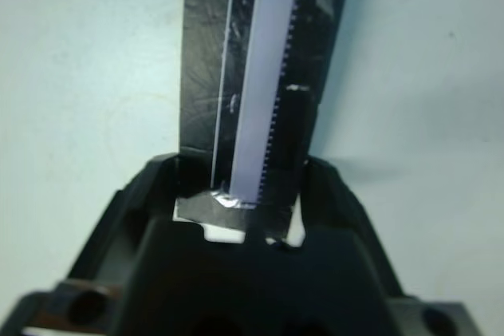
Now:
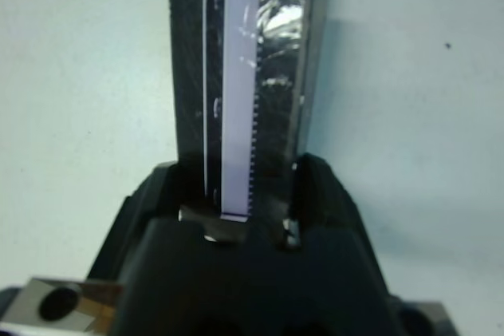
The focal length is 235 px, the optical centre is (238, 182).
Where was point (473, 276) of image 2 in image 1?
out of view
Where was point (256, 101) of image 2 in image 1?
moved
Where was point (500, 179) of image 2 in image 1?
out of view
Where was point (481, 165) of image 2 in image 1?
out of view
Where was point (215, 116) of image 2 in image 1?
moved
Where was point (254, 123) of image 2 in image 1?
moved
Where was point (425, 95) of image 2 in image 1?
out of view
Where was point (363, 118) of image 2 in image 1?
out of view
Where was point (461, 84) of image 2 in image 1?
out of view
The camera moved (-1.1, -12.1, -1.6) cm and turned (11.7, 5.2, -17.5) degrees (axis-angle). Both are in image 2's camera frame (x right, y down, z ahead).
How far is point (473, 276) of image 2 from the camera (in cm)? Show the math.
In image 1: out of view, so can't triangulate
Estimated depth ≈ 11.2 cm
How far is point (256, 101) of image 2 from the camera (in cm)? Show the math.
In image 1: it moved, so can't triangulate
Estimated depth ≈ 8.9 cm
